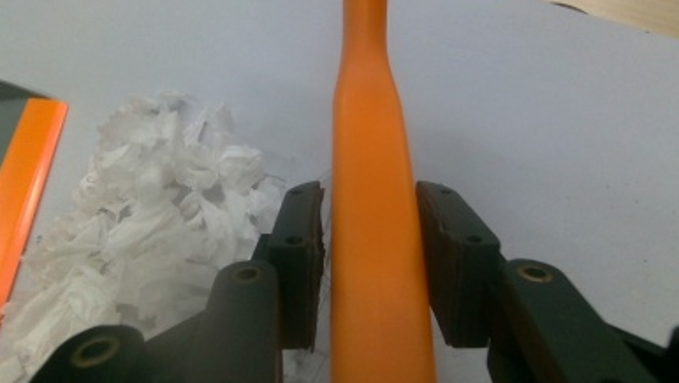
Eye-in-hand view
Q: Say whether the spot at pixel (641, 294) sits closer to the lens than the spot at pixel (32, 64) does. Return a boolean.
A: True
Q: depth from camera for the spot at pixel (613, 74)
I need it in inches.
A: 9.0
Q: how far away is the spot at pixel (32, 324) from the camera in this shot
I need it in inches.
A: 5.0
Q: What is the true 3D distance from the spot at pixel (526, 108) to the spot at pixel (465, 378) (inches)?
A: 5.8
Q: I'd like the distance from the camera to the spot at pixel (526, 108). I need it in inches.
A: 8.3
Q: What's the z-distance of the spot at pixel (30, 65) from the camera (inches)?
A: 8.6
Q: How far is the spot at pixel (641, 294) from the spot at pixel (32, 324) (inches)?
A: 9.1
